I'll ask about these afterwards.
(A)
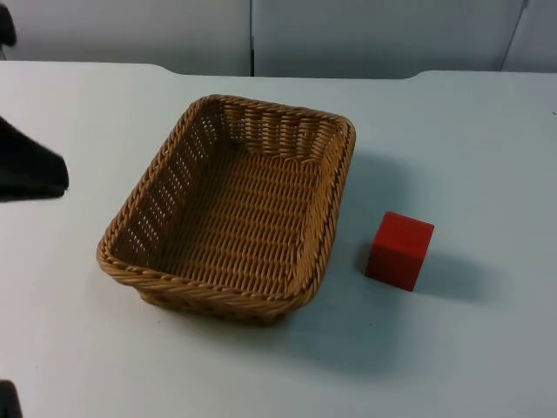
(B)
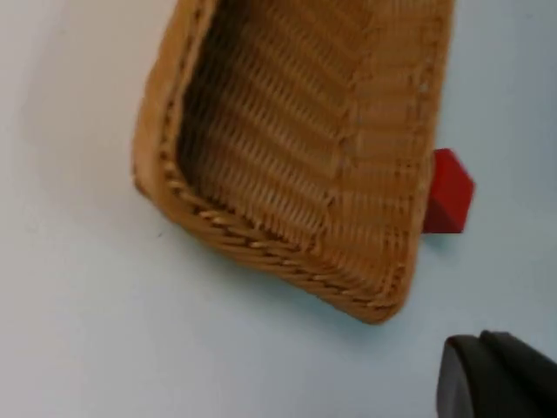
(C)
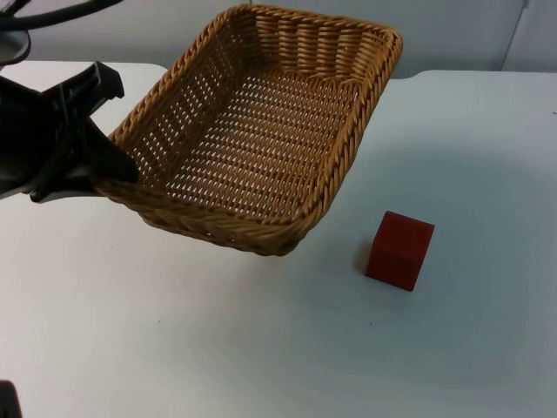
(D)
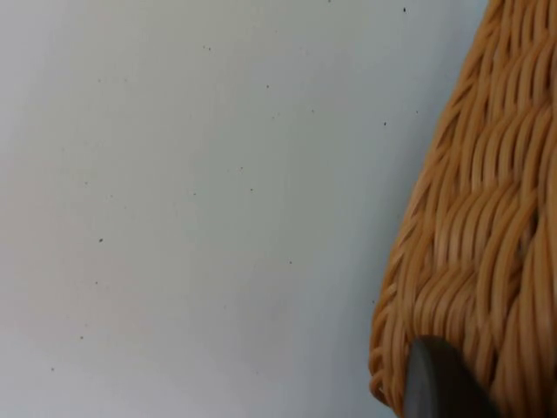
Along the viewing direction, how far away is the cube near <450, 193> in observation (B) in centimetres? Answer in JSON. {"value_cm": 41.6}
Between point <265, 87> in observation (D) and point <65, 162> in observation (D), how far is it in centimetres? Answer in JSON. {"value_cm": 9.4}
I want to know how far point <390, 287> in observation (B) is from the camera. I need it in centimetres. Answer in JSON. {"value_cm": 33.4}
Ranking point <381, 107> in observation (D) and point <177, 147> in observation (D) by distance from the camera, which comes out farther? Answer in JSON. {"value": "point <381, 107> in observation (D)"}
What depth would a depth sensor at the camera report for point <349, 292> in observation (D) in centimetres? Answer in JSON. {"value_cm": 26.3}
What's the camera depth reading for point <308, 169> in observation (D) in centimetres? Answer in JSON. {"value_cm": 25.0}
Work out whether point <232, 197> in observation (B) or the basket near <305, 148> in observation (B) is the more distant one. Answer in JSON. {"value": "basket near <305, 148> in observation (B)"}
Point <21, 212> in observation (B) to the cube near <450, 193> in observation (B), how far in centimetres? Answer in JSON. {"value_cm": 30.2}
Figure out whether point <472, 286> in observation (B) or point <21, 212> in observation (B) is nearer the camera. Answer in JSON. {"value": "point <21, 212> in observation (B)"}
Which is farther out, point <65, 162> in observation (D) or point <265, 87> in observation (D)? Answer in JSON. {"value": "point <265, 87> in observation (D)"}
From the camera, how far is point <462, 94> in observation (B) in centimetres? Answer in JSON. {"value_cm": 56.9}
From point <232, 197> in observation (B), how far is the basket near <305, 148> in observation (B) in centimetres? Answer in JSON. {"value_cm": 7.6}
